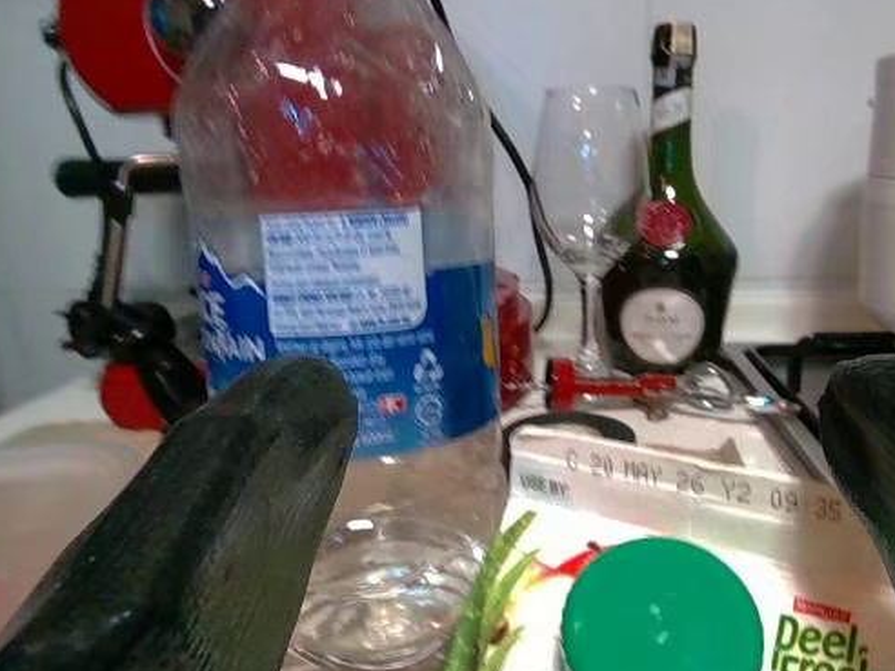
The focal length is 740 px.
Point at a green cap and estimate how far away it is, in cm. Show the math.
Position in the image: (663, 622)
Endpoints: (563, 650), (761, 650)
Span in pixels = 761 - 563 = 198 px
Physical span ~ 2.6 cm
Depth = focal length * physical span / span in pixels = 740 * 2.6 / 198 = 9.7 cm
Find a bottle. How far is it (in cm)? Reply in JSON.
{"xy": [331, 122], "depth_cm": 12.6}
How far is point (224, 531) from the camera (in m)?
0.062
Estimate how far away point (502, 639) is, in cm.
11.4
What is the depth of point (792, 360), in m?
0.479
